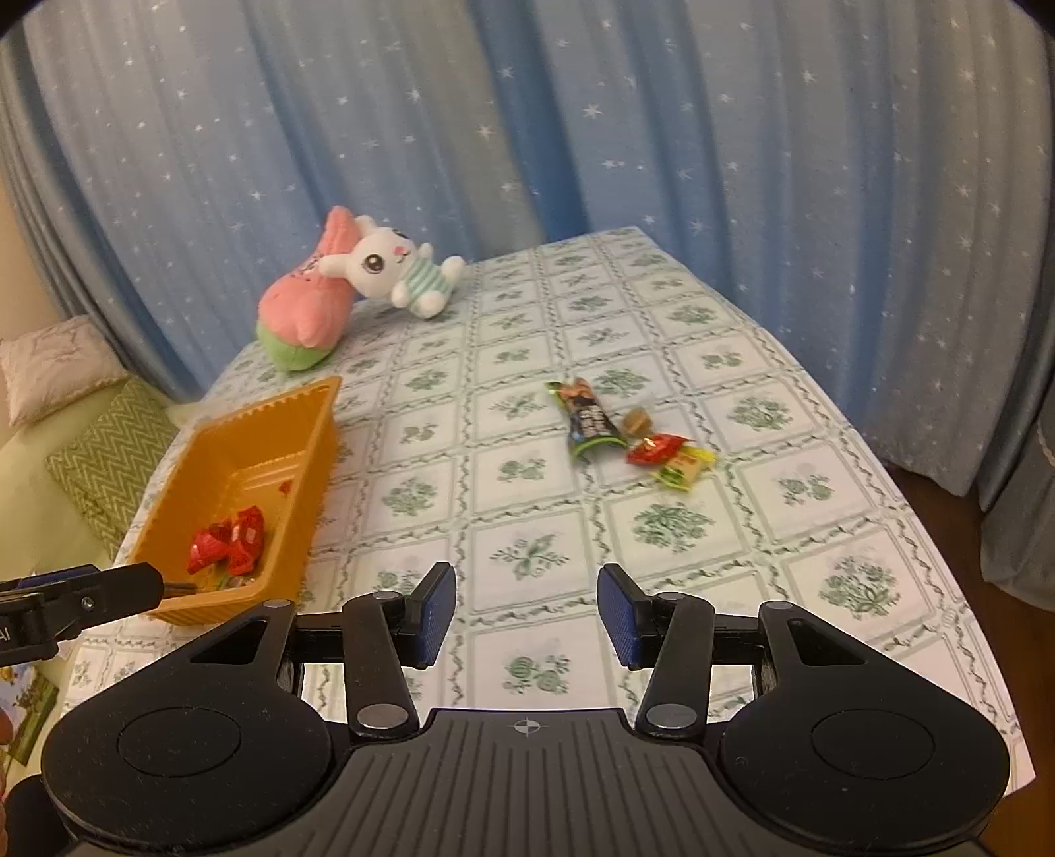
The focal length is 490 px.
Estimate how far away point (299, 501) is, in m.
0.358
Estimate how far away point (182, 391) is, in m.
1.325
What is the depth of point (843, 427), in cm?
33.9
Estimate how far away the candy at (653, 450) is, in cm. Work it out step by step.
Real size ~ 4.7 cm
Edge pixels: (626, 457), (686, 442)
Apparent size = sqrt((686 - 626)**2 + (457 - 442)**2) = 62 px
Distance = focal length * real size / apparent size = 490 * 4.7 / 62 = 37.1 cm
